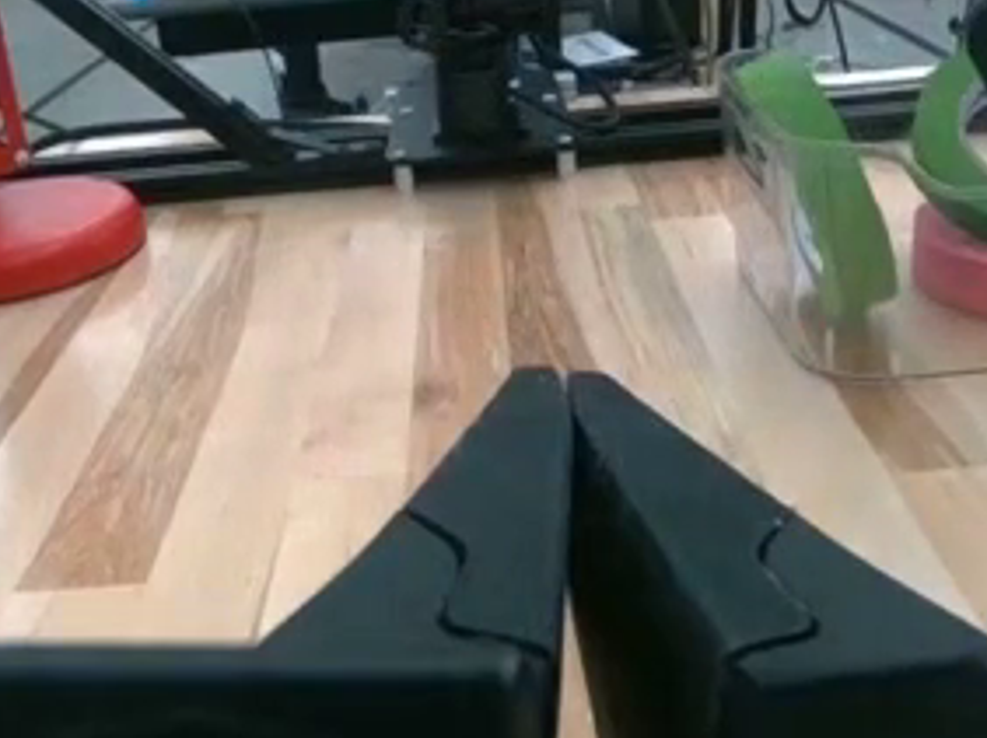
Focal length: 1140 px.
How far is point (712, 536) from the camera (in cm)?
7.0
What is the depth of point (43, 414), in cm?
50.7
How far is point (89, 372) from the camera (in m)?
0.544
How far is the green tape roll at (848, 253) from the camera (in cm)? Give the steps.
Real size ~ 11.3 cm
Edge pixels: (770, 54), (868, 304)
Apparent size = sqrt((868 - 770)**2 + (304 - 54)**2) = 269 px
Distance = focal length * real size / apparent size = 1140 * 11.3 / 269 = 47.9 cm
